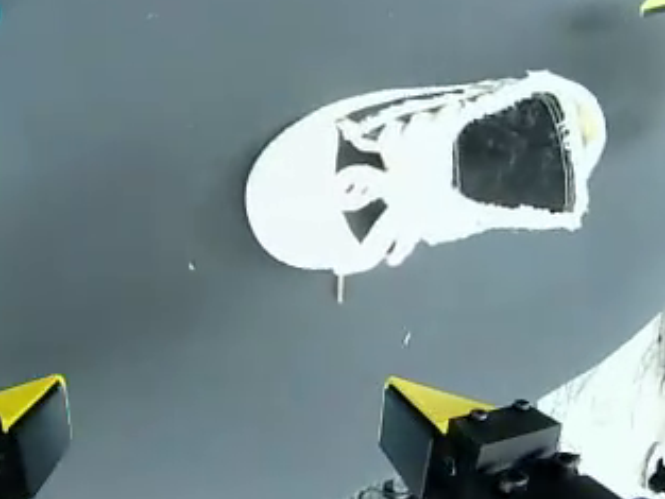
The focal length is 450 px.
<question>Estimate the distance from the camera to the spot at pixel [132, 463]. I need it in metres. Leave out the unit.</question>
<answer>0.288</answer>
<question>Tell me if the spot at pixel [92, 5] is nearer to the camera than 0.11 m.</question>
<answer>No</answer>
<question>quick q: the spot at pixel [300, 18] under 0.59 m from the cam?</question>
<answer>Yes</answer>
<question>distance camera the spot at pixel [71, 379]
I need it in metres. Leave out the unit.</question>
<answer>0.269</answer>
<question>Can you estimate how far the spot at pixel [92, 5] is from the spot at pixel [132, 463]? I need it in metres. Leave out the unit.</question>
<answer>0.337</answer>
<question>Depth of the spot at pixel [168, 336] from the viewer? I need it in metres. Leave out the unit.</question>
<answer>0.281</answer>
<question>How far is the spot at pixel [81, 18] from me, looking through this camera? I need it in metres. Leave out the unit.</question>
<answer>0.237</answer>
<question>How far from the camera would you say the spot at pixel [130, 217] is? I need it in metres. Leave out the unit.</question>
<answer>0.265</answer>
